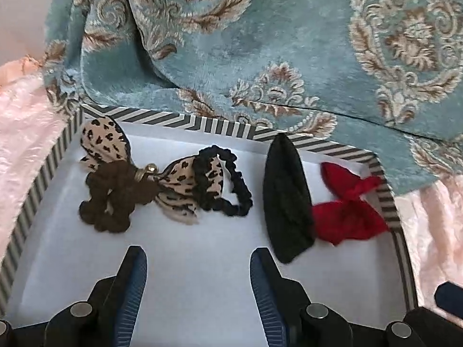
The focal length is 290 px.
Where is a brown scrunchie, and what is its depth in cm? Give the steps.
Location: (117, 191)
Edge pixels: (92, 224), (135, 167)
Size in pixels = sqrt((135 - 92)^2 + (224 - 167)^2) = 71 px
True size: about 6.1 cm
Distance = focal length * true size / size in pixels = 290 * 6.1 / 71 = 24.9 cm
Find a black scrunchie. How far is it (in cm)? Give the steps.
Location: (201, 165)
Edge pixels: (222, 148), (222, 212)
Size in pixels = 212 - 148 = 64 px
True size: about 5.8 cm
Distance = focal length * true size / size in pixels = 290 * 5.8 / 64 = 26.3 cm
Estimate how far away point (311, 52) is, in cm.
30.3
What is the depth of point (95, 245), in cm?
22.9
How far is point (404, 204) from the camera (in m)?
0.290
